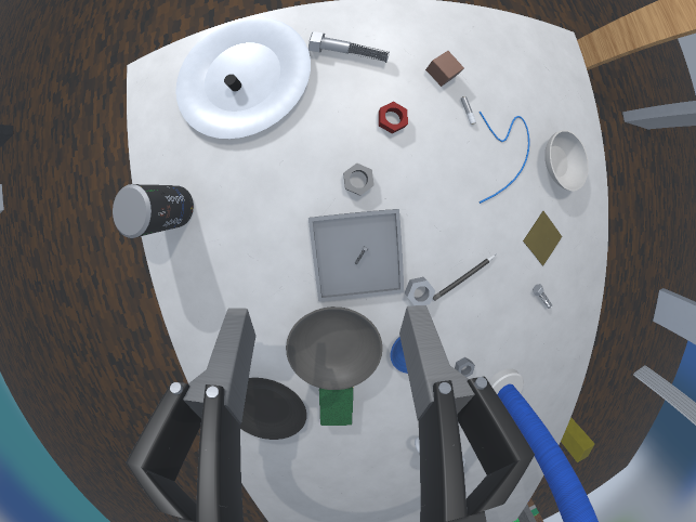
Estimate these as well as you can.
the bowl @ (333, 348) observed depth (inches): 17.4
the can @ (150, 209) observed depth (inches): 10.7
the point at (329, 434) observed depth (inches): 19.2
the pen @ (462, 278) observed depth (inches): 16.7
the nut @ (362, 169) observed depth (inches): 14.6
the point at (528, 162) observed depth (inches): 15.6
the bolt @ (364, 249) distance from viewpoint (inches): 15.9
